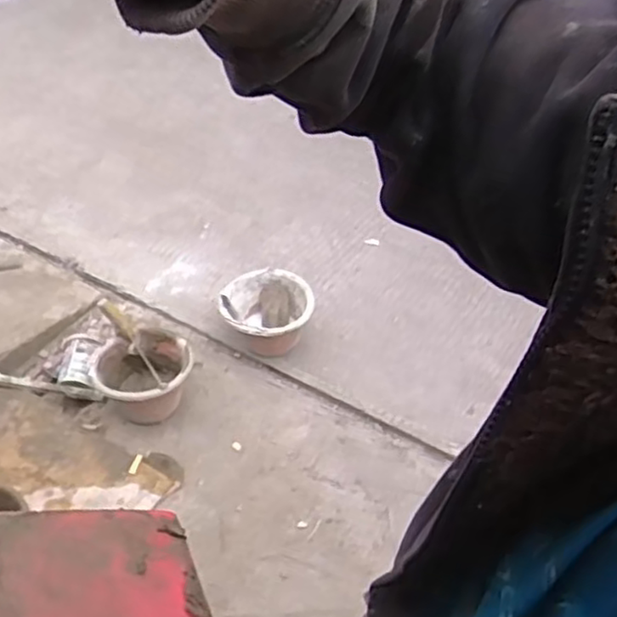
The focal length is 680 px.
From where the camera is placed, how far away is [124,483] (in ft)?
4.995

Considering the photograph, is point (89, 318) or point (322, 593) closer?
point (322, 593)

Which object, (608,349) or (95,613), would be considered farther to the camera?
(95,613)

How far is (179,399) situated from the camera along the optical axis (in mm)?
1699

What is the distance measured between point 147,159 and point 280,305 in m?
0.674

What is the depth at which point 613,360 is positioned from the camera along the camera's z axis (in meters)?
0.210

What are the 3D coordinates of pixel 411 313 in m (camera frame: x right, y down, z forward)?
(0.271, 0.013, 1.775)

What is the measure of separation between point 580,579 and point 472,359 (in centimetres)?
149.6

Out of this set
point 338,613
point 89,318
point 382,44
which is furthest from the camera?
point 89,318

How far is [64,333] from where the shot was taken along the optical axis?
6.122 feet

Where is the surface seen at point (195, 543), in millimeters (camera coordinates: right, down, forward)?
(-237, 495, 1430)

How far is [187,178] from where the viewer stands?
201.2 centimetres

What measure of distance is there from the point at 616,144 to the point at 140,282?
6.079 feet

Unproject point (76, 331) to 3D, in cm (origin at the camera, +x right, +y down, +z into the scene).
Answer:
(-62.9, 6.2, 187.9)

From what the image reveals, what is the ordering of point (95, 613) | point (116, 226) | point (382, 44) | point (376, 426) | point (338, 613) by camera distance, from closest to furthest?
point (95, 613) < point (382, 44) < point (338, 613) < point (376, 426) < point (116, 226)

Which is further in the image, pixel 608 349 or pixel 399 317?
pixel 399 317

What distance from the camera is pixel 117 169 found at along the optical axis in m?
2.127

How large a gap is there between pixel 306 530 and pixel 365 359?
511mm

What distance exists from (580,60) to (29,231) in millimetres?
2110

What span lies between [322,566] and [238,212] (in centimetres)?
108.3

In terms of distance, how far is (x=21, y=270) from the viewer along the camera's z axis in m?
2.000

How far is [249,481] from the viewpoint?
5.114 ft

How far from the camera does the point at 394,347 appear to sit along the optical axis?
1.778 metres
